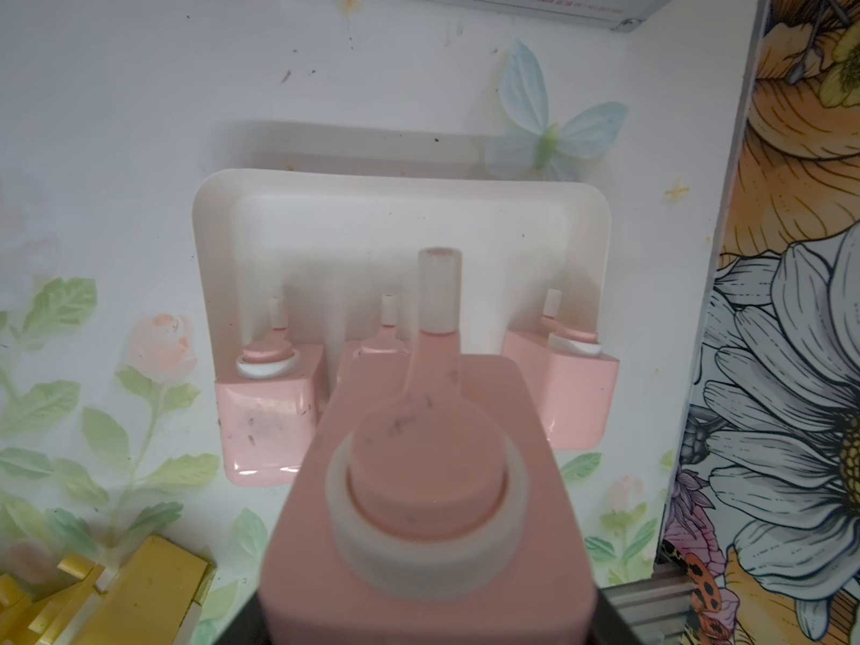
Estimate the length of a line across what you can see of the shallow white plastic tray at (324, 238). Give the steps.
Physical size ≈ 27.8 cm
Edge pixels: (200, 270), (602, 280)
Size in pixels = √((602 − 200)² + (280 − 270)²) = 402 px
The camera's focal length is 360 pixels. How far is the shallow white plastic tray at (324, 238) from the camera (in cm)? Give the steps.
Depth = focal length × physical size ÷ size in pixels = 360 × 27.8 ÷ 402 = 24.9 cm
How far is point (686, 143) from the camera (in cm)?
30.1
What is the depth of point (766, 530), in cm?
36.0
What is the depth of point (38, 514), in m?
0.272
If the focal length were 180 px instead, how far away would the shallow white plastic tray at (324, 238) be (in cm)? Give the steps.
Depth = focal length × physical size ÷ size in pixels = 180 × 27.8 ÷ 402 = 12.4 cm
